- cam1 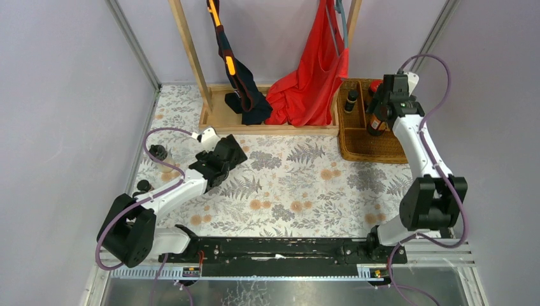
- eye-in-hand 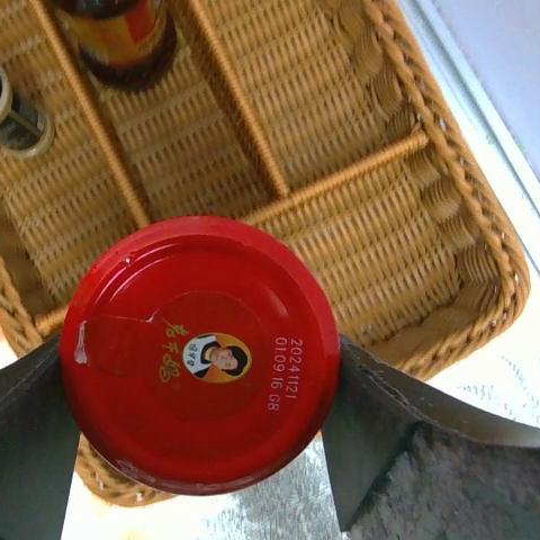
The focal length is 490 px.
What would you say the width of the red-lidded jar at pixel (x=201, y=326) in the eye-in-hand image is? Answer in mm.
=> 65 mm
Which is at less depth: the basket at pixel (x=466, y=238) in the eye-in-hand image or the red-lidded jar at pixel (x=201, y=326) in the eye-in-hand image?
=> the red-lidded jar
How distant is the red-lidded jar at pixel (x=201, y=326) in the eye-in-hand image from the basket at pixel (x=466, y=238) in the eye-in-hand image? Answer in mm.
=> 262 mm
